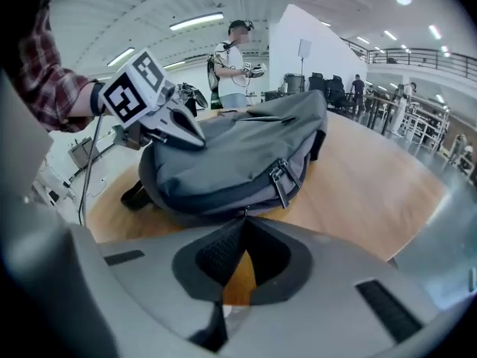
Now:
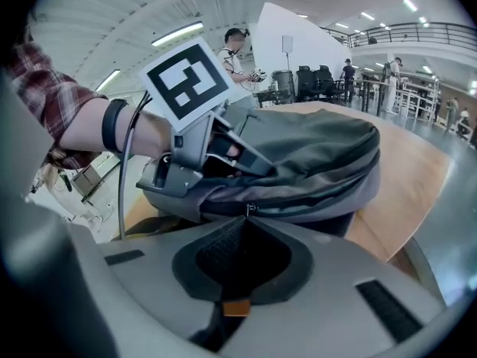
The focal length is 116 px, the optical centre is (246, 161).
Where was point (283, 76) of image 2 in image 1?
[295, 80]
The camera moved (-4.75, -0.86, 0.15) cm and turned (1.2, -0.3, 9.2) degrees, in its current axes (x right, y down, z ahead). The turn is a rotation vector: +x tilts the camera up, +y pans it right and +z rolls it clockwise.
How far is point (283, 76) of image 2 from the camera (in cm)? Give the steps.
Same point in image 1: (295, 80)
Lens distortion: too large to triangulate
Estimated depth ≈ 268.3 cm
